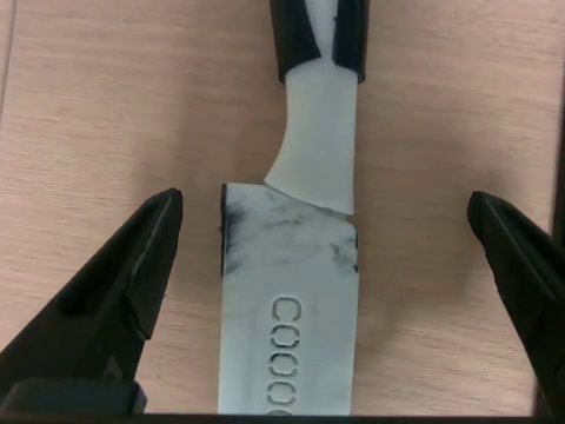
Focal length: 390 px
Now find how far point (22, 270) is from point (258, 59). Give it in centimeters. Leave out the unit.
11.7
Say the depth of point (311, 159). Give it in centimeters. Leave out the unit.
12.5
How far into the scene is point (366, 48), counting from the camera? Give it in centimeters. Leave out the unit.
13.0
